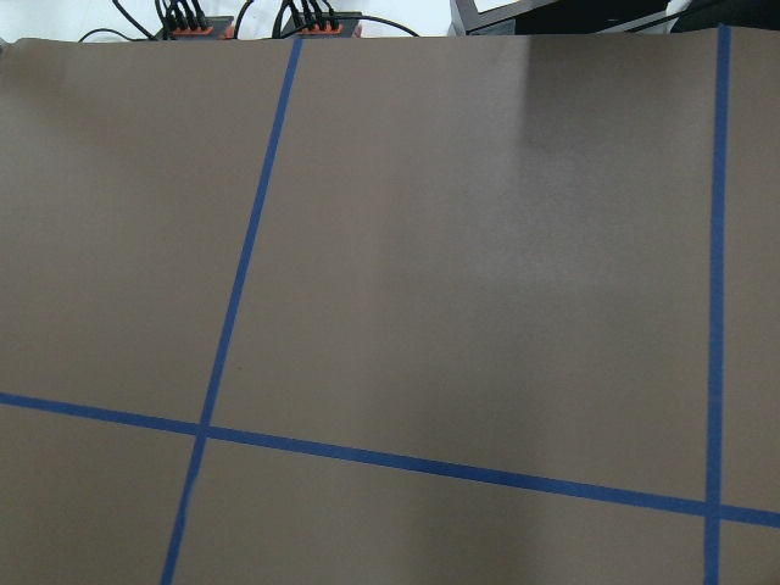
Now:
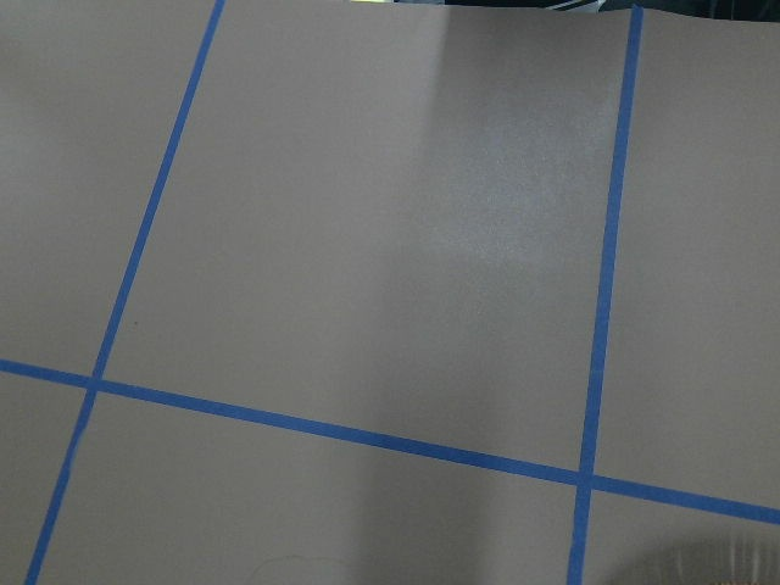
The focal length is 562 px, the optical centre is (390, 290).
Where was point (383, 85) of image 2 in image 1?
[466, 119]
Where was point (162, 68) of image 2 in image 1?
[245, 116]
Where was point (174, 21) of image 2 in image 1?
[254, 68]
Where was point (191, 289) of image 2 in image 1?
[292, 331]
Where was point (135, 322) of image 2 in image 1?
[239, 366]
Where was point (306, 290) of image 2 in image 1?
[406, 328]
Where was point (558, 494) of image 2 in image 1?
[686, 525]
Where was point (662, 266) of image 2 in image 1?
[774, 287]
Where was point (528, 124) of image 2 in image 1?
[619, 150]
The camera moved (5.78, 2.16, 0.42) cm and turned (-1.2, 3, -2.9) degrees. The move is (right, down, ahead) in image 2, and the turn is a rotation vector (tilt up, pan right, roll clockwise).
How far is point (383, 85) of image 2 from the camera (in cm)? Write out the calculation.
Match in image 1: (466, 119)
Lens distortion: small
Corrected for the turn = (466, 119) rotated by (1.2, -3, 2.9) degrees = (445, 110)
Disparity in x = 445 - 383 = 62 px
Pixels from centre = 445 - 390 = 55 px
Depth = (focal length × move right - pixels from centre × move ahead) / disparity = (562 × 5.78 - 55 × 0.42) / 62 = (3248.36 - 23.1) / 62 = 3225.26 / 62 = 52.0 cm
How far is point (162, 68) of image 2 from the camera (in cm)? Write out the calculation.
Match in image 1: (245, 116)
Lens distortion: small
Corrected for the turn = (245, 116) rotated by (1.2, -3, 2.9) degrees = (222, 92)
Disparity in x = 222 - 162 = 60 px
Pixels from centre = 222 - 390 = -168 px
Depth = (focal length × move right - pixels from centre × move ahead) / disparity = (562 × 5.78 - (-168) × 0.42) / 60 = (3248.36 - (-70.56)) / 60 = 3318.92 / 60 = 55.3 cm
